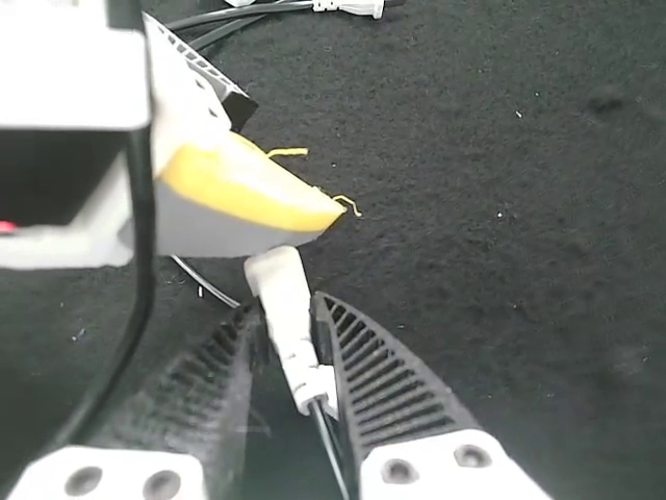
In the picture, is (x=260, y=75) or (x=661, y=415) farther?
(x=260, y=75)

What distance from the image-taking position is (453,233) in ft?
0.712

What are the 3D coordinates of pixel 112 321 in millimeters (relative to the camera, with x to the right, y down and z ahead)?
(-85, 31, 187)

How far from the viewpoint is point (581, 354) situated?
0.198 metres

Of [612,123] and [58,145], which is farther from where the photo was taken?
[612,123]

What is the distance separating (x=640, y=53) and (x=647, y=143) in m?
0.071

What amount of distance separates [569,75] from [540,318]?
15.1cm

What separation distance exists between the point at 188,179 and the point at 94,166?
0.016 m

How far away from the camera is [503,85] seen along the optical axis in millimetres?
260

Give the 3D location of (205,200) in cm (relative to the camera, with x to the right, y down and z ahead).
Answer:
(-2.4, -0.8, 9.3)

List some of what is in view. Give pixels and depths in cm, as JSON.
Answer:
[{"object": "white outlet socket", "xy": [281, 302], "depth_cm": 12.3}]

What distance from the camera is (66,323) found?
0.608 ft

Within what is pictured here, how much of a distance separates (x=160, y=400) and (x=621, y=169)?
248 mm

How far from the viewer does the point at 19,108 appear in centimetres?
6.7

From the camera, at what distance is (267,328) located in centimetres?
12.1

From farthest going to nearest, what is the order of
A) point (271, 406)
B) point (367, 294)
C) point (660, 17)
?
point (660, 17) > point (367, 294) > point (271, 406)

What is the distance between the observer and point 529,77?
0.265m

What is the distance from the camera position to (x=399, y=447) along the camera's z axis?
0.254 feet
